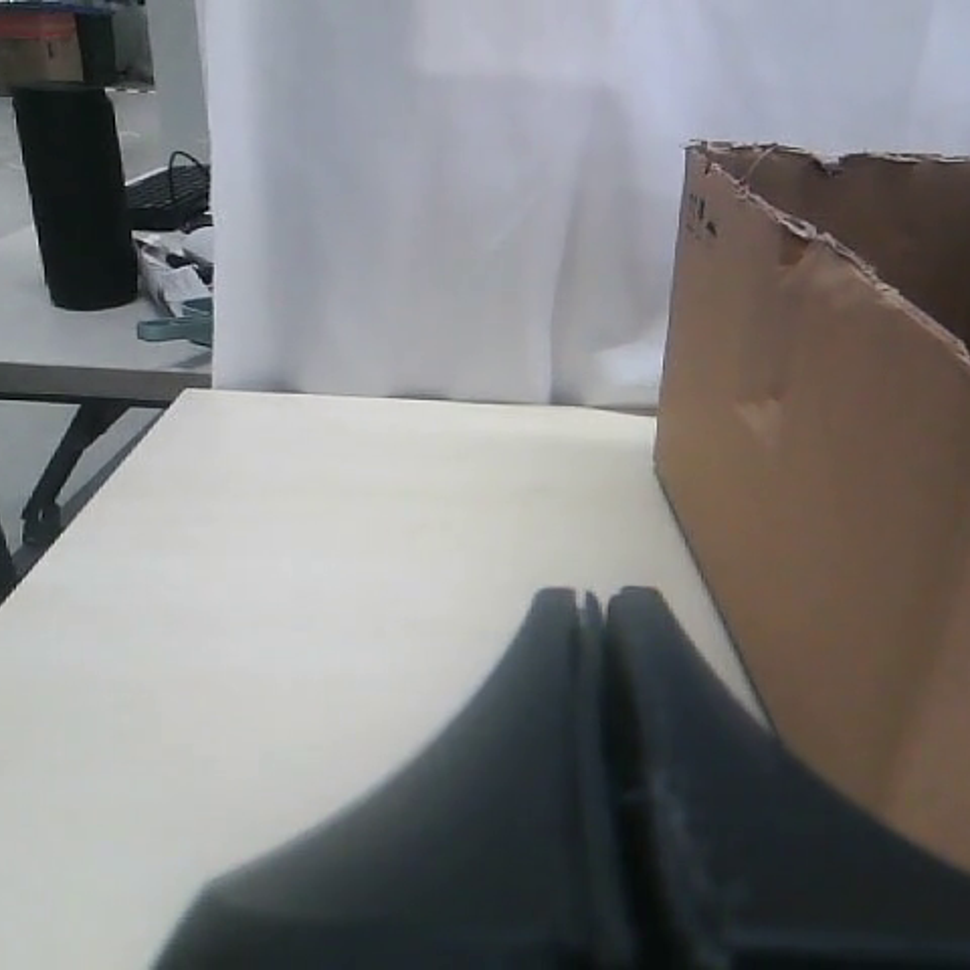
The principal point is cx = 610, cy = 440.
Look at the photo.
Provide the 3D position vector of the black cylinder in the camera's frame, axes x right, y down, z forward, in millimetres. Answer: (-426, -249, 782)
